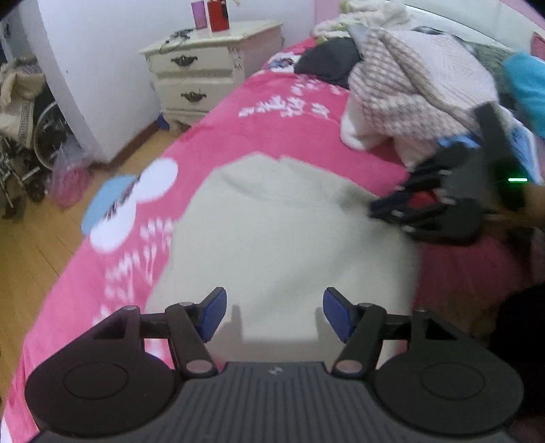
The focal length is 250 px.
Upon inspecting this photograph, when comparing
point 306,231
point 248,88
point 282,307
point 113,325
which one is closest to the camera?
point 113,325

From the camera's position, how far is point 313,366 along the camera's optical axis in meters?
0.060

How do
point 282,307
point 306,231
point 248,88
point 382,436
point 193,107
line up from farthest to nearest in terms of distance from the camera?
point 193,107, point 248,88, point 306,231, point 282,307, point 382,436

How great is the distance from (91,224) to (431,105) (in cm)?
91.0

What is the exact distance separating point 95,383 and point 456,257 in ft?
1.237

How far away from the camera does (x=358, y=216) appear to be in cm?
28.7

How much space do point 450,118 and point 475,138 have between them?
53 millimetres

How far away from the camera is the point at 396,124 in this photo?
1.034 ft

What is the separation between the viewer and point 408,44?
0.252 m

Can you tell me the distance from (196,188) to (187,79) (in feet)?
2.934

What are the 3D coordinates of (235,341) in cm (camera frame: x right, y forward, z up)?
(-3.5, 21.0, -9.7)

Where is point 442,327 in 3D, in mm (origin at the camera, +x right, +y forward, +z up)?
(60, 72, -34)

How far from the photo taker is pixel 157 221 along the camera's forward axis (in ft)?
1.095

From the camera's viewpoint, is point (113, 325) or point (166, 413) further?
point (113, 325)

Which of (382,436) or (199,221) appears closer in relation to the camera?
(382,436)

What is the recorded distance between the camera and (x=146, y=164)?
119.1 cm

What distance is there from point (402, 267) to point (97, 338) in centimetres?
27.0

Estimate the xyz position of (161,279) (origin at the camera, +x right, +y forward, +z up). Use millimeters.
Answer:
(-113, 234, -47)

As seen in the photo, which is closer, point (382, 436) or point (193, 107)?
point (382, 436)

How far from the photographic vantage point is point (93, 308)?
10.26 inches

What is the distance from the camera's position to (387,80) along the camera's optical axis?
28.5 cm

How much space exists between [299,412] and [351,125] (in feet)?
1.411

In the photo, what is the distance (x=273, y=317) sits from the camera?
222mm
